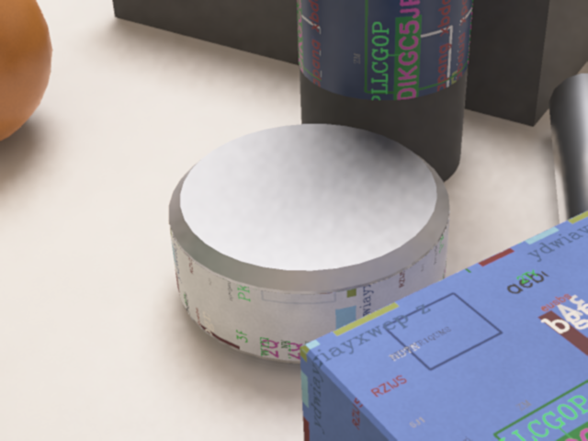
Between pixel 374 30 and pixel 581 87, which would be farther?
pixel 581 87

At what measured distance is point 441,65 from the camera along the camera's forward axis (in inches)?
12.99

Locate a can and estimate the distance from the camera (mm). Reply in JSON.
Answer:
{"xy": [303, 234], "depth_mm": 282}

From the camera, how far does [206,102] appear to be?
0.416 meters

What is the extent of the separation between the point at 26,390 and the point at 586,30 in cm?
27.0

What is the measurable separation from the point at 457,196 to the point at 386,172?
0.058 m

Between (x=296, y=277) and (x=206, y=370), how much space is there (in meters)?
0.043

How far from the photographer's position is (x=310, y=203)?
0.964 feet

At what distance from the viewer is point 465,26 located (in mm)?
332

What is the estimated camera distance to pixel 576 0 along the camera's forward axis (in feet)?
1.274

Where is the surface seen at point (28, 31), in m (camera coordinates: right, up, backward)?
(-0.097, 0.069, -0.363)

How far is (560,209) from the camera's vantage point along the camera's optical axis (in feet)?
1.051

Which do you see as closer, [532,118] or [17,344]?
[17,344]

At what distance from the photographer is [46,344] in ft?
0.984

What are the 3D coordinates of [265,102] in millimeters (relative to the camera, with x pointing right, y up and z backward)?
(-12, 49, -414)

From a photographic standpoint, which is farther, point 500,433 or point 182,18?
point 182,18

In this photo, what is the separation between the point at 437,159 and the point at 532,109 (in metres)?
0.057

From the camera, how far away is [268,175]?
306 mm
